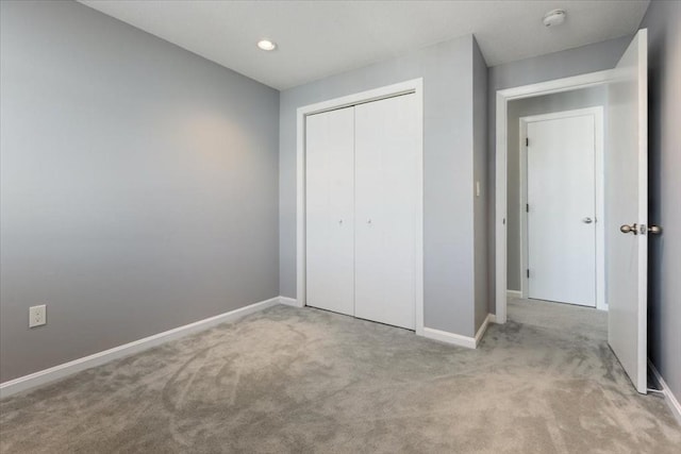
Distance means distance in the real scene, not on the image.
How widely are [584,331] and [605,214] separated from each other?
1.36 m

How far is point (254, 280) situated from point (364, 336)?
4.14 ft

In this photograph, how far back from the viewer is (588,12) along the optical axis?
210 cm

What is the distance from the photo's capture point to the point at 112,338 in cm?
219

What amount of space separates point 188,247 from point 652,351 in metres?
3.22

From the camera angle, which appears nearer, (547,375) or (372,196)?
(547,375)

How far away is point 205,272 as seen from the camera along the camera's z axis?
9.13 feet

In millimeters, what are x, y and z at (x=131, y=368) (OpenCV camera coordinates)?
(-1316, 891, 2062)

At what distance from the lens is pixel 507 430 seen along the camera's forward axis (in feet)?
4.81

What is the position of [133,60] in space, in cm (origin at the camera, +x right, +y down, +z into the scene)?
(-144, -116, 227)

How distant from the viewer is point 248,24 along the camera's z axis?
7.41 ft

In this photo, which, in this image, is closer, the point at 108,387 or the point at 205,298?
the point at 108,387

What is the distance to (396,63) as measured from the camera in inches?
107

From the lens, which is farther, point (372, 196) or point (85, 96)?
point (372, 196)

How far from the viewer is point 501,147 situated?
285 centimetres

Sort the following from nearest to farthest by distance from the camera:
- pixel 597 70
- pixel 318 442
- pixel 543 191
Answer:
pixel 318 442, pixel 597 70, pixel 543 191

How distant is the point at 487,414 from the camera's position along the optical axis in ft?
5.18

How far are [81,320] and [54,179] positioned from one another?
0.88 metres

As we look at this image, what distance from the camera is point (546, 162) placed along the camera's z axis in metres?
3.63

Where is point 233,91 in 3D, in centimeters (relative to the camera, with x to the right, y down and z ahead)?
(-97, -123, 299)

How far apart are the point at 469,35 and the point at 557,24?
0.56m

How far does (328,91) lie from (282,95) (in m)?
0.60

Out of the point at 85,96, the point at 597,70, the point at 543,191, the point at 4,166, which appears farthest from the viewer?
the point at 543,191
